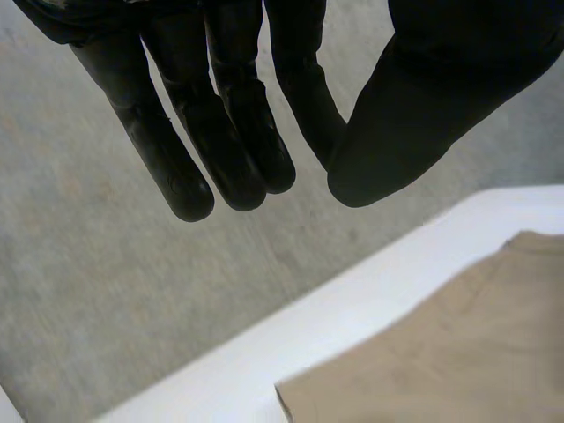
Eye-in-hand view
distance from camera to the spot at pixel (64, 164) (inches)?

about 26.4 inches

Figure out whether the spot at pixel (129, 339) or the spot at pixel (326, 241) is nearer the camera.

the spot at pixel (129, 339)

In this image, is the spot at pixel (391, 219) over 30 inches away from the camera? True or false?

true

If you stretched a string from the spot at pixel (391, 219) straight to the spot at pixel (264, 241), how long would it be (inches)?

about 13.7 inches

